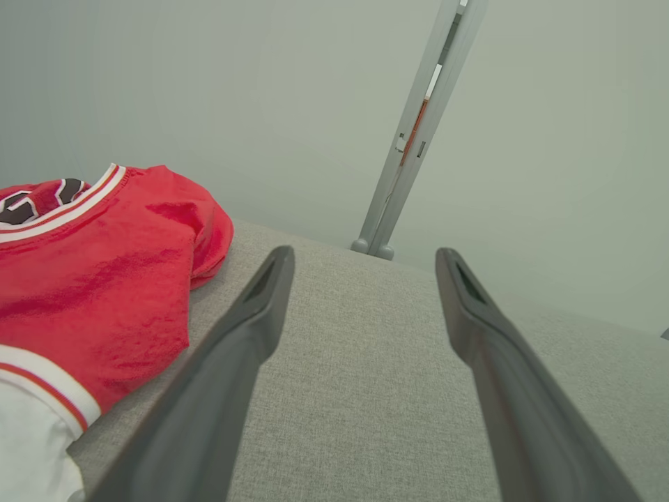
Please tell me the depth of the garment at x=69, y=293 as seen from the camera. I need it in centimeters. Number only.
22.3
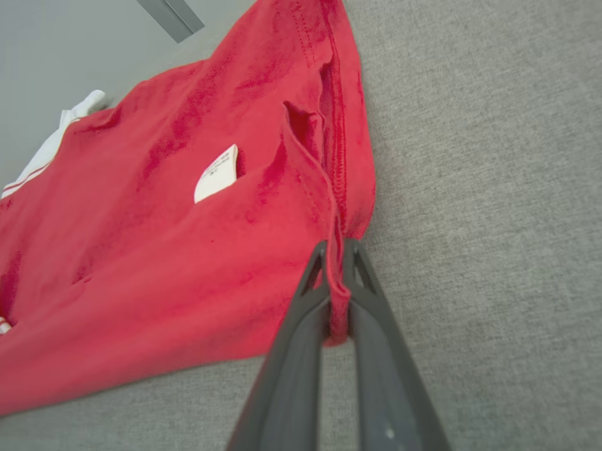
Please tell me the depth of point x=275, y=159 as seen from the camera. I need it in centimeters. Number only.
14.6
